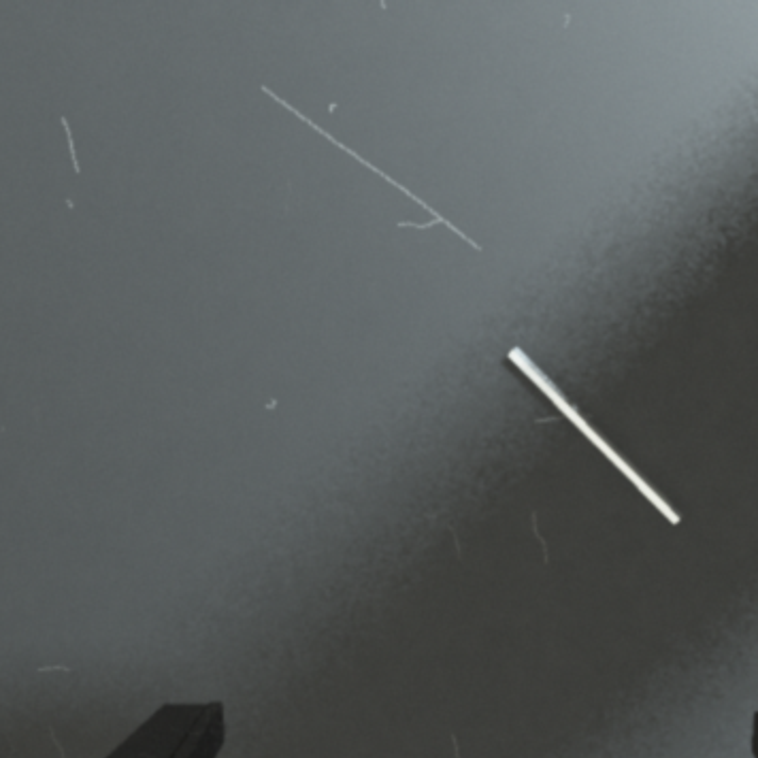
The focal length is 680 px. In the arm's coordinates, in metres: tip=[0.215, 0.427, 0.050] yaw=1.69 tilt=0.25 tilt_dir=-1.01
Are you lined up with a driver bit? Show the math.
Driver bit: pixel (597, 437)
Where the gripper would land: (563, 473)
Gap right in the picture ≈ 0.010 m
Gap up in the picture ≈ 0.013 m
Picture right, in the arm's axes = (cos(yaw), sin(yaw)) = (cos(1.69), sin(1.69)) = (-0.119, 0.993)
Picture up, in the arm's axes = (-sin(yaw), cos(yaw)) = (-0.993, -0.119)
Move = gap right · picture right + gap up · picture up = 0.010 · (-0.119, 0.993) + 0.013 · (-0.993, -0.119) = (-0.014, 0.008) m
New position = tip + move = (0.215, 0.427) + (-0.014, 0.008) = (0.201, 0.435) m
Length of the move = √((-0.014)² + 0.008²) = 0.016 m
Lined up (within 0.02 m)? 0.016 < 0.02, so yes
